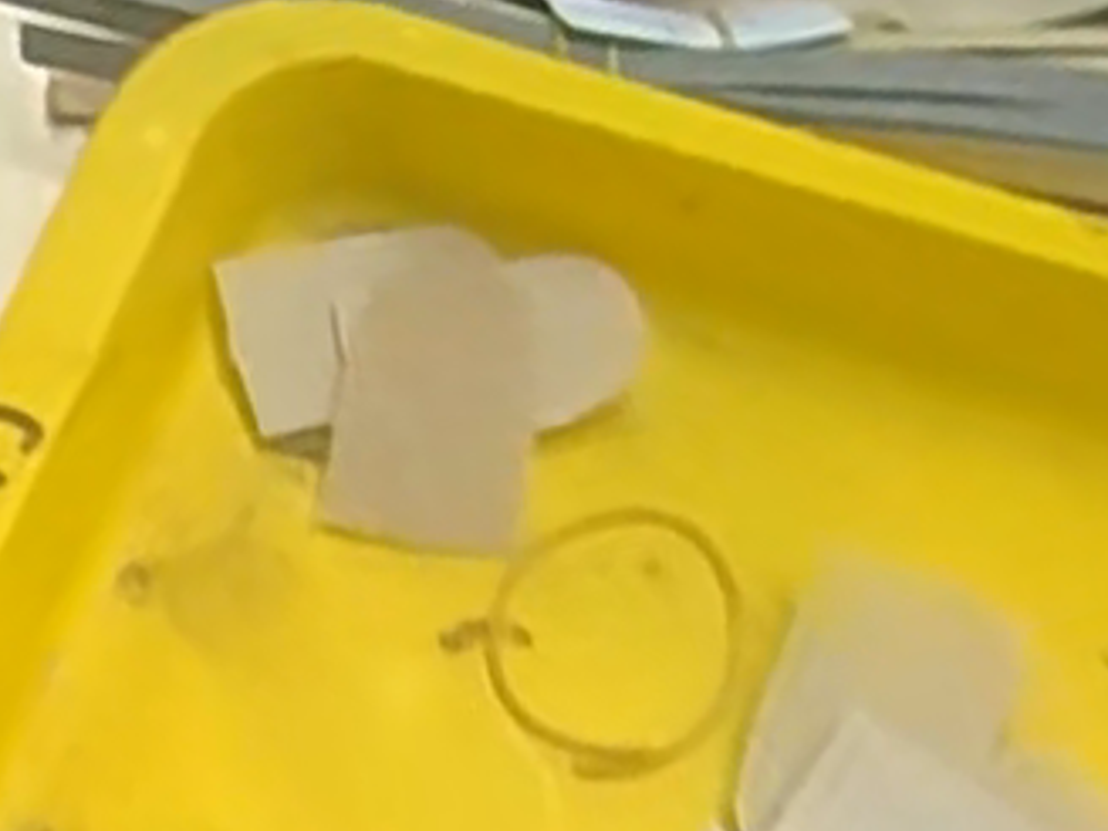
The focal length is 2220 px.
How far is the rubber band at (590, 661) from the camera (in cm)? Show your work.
Endpoints: (515, 728), (711, 535)
Physical span ≈ 4.4 cm
Apparent span = √((711 − 515)² + (728 − 535)²) = 275 px
Depth = focal length × physical span ÷ apparent span = 2220 × 4.4 ÷ 275 = 35.5 cm
